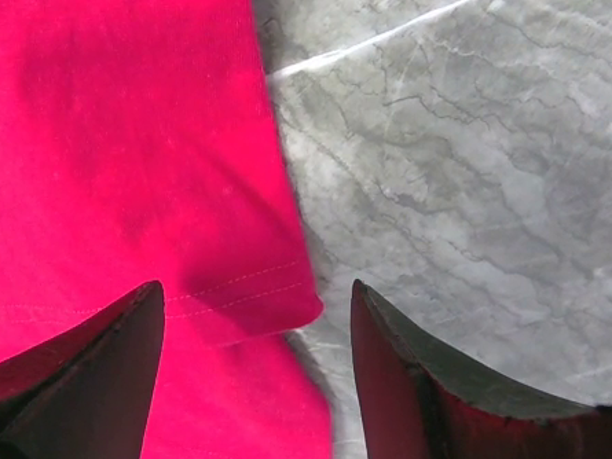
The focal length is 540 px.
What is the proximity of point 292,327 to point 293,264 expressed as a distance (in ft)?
0.074

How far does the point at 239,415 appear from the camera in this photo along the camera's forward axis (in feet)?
0.683

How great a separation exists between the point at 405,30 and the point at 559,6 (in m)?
0.036

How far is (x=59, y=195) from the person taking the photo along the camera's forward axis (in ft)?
0.504

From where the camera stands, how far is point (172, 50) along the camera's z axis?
0.135 metres

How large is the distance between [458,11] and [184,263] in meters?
0.104

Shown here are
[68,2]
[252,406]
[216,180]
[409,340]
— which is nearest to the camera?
[409,340]

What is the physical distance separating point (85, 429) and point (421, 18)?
0.118 meters

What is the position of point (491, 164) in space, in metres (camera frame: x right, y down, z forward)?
(0.050, -0.018, 0.151)

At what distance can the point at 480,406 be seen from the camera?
6.8 cm

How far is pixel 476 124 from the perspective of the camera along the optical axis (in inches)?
5.75

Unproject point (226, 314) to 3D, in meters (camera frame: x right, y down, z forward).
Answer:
(-0.026, 0.028, 0.178)

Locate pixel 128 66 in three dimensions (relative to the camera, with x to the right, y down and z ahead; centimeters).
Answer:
(-4.6, -4.2, 13.6)

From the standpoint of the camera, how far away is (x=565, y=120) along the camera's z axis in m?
0.142

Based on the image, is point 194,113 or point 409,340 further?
point 194,113

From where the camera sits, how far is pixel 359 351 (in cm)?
13.3

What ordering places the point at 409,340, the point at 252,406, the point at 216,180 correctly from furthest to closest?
1. the point at 252,406
2. the point at 216,180
3. the point at 409,340

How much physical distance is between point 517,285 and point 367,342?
6.9 cm

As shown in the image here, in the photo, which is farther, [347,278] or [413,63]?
[347,278]

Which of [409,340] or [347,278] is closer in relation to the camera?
[409,340]

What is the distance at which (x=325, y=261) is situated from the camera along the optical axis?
6.83 inches

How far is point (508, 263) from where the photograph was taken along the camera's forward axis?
0.164 m

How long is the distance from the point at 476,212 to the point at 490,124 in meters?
0.026
